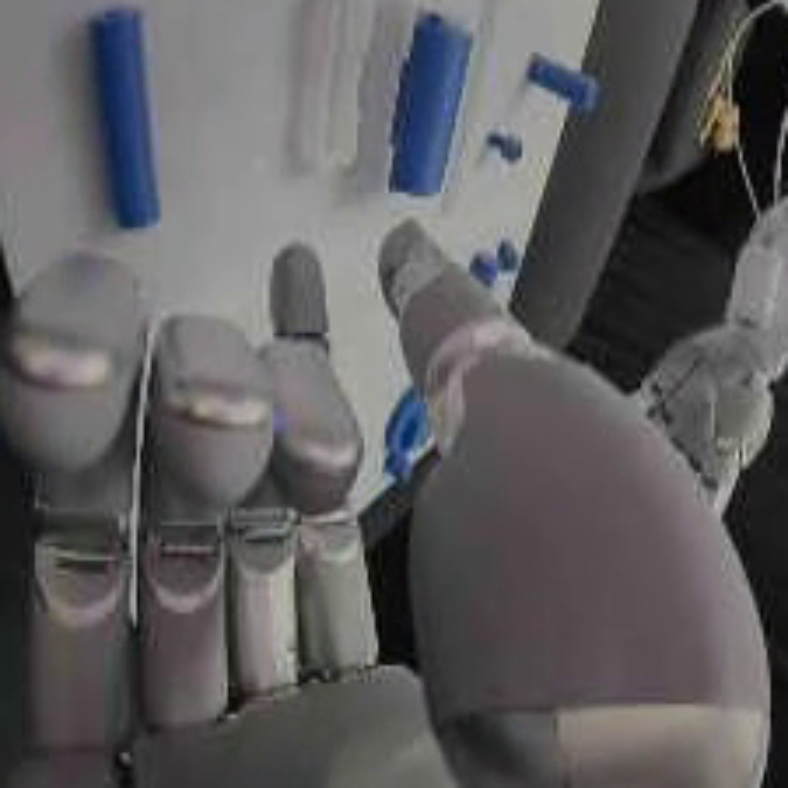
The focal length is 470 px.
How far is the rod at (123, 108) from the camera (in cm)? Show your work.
True span: about 5.1 cm
Opposite edges: (114, 8), (135, 228)
Span in pixels = sqrt((135 - 114)^2 + (228 - 8)^2) = 221 px
Depth = focal length * true span / span in pixels = 470 * 5.1 / 221 = 10.8 cm
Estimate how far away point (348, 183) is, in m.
0.206
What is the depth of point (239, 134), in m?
0.155
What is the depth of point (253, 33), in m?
0.138
